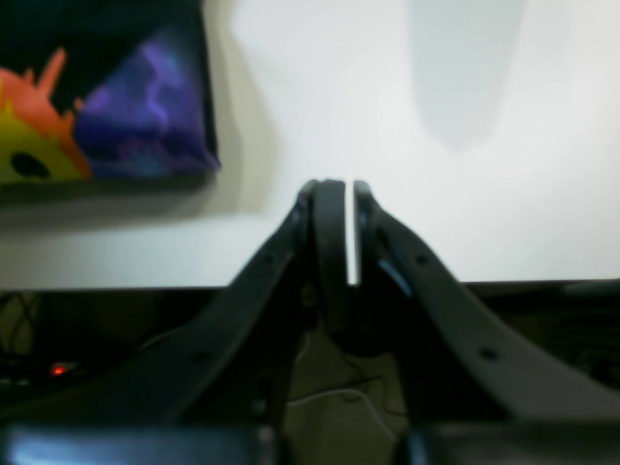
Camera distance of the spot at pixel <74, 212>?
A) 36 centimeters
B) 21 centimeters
B
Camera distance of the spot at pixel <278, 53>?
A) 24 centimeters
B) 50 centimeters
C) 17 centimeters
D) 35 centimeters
A
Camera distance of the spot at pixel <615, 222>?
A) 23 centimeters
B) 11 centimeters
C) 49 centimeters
A
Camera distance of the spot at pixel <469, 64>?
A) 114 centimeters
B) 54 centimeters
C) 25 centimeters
C
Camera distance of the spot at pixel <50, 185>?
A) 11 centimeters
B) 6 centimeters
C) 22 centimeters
C
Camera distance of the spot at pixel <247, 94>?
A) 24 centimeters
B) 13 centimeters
A
